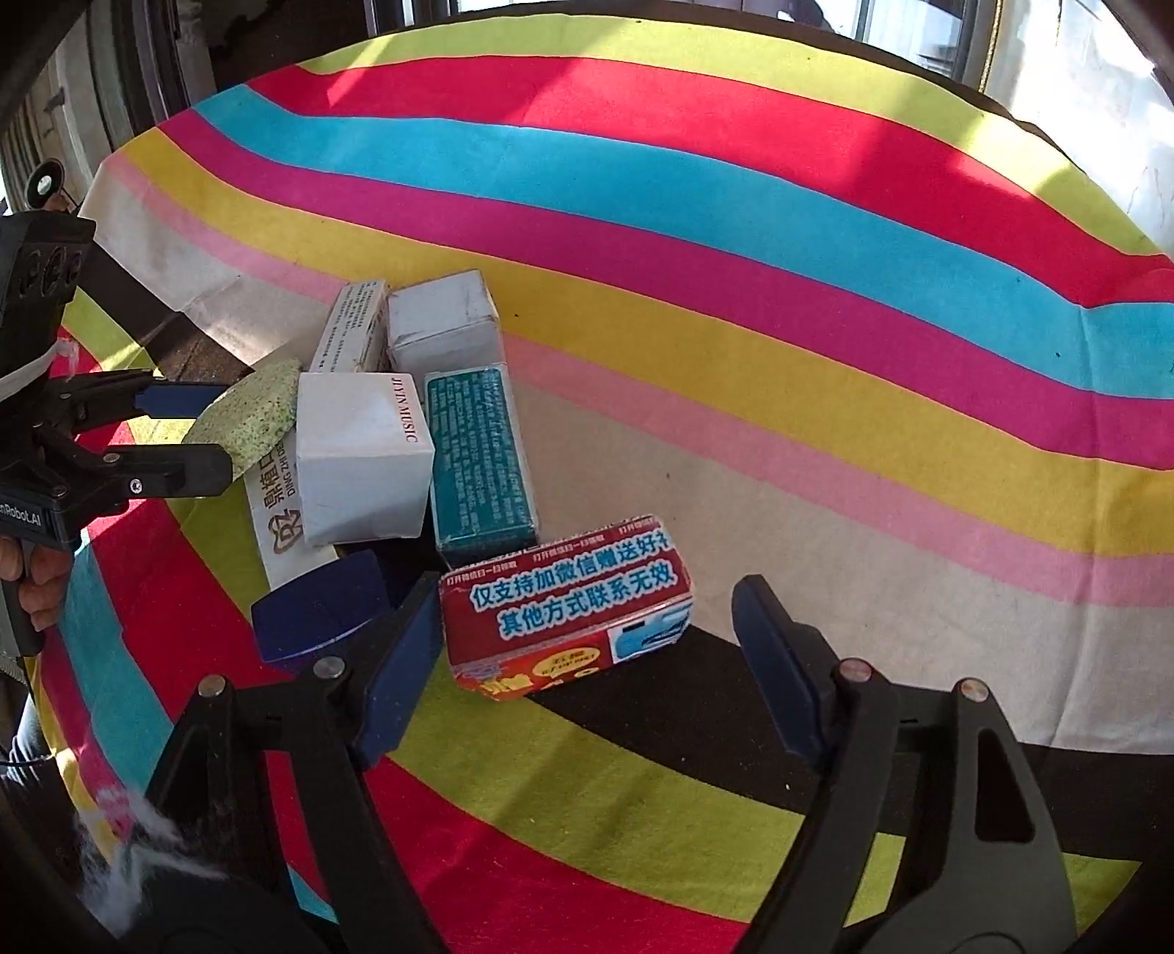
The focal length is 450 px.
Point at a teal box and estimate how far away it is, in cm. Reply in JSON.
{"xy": [477, 455], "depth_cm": 13.4}
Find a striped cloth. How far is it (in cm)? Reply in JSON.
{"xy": [807, 293], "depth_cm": 19.0}
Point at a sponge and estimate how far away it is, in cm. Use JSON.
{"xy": [257, 411], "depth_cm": 13.4}
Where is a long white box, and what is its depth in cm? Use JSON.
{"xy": [279, 528], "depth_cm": 12.8}
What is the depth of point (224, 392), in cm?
15.3
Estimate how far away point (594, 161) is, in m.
0.23
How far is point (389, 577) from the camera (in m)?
0.12
